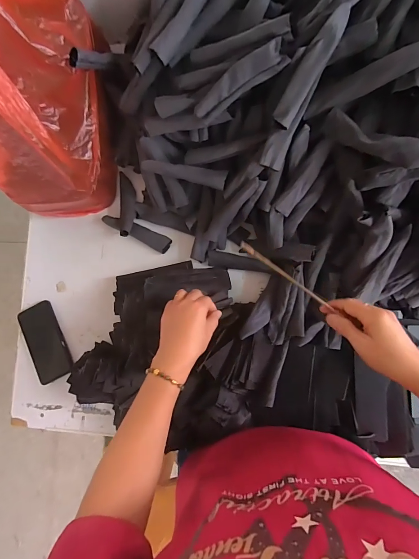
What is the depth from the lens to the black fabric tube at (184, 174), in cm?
54.1
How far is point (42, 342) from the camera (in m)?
0.641
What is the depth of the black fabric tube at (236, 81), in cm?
43.6
